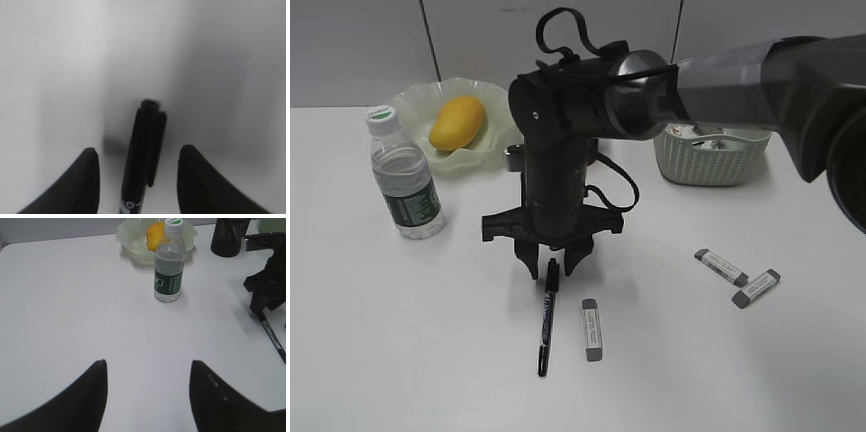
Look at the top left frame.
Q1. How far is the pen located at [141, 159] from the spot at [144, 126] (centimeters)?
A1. roughly 1.7 cm

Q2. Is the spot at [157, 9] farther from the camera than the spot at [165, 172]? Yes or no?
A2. no

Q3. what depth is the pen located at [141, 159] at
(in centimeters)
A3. roughly 12.7 cm

